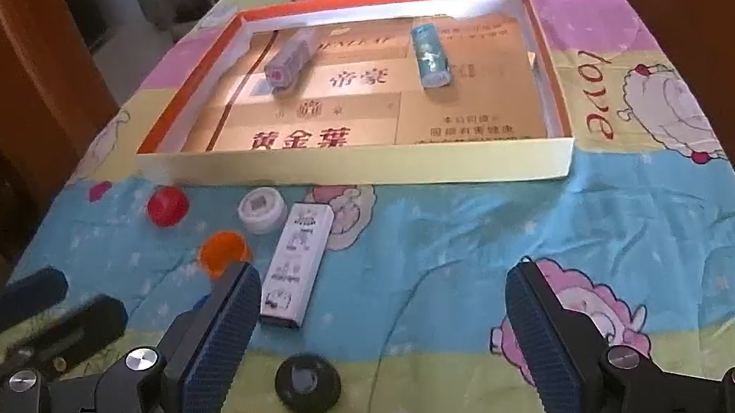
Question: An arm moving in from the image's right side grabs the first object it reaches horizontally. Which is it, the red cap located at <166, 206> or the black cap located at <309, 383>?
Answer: the black cap

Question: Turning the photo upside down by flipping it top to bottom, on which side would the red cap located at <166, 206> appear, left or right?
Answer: left

